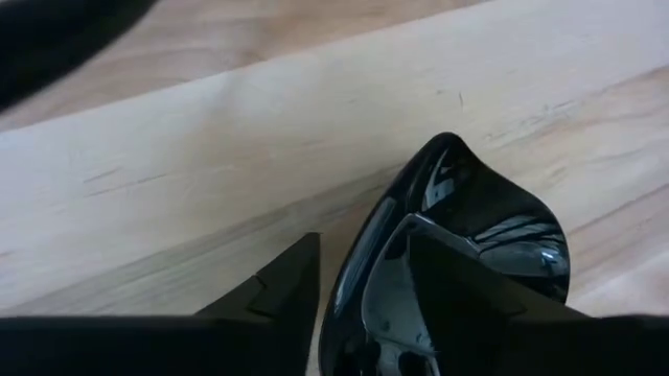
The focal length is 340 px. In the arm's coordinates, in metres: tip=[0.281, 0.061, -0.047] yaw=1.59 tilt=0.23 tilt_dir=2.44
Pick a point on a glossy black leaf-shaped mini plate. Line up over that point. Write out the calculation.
Glossy black leaf-shaped mini plate: at (460, 210)
Where the gripper would land: (368, 250)
Gap right in the image ≈ 0.023 m
Gap up in the image ≈ 0.016 m
Image right, in the arm's axes = (cos(yaw), sin(yaw)) = (cos(1.59), sin(1.59)) = (-0.019, 1.000)
Image up, in the arm's axes = (-sin(yaw), cos(yaw)) = (-1.000, -0.019)
Move = gap right × image right + gap up × image up = 0.023 × (-0.019, 1.000) + 0.016 × (-1.000, -0.019) = (-0.016, 0.023) m
Target = tip + move = (0.281, 0.061) + (-0.016, 0.023) = (0.265, 0.084) m
Length of the move = √((-0.016)² + 0.023²) = 0.028 m
Already lined up (within 0.02 m)? 0.028 ≥ 0.02, so no
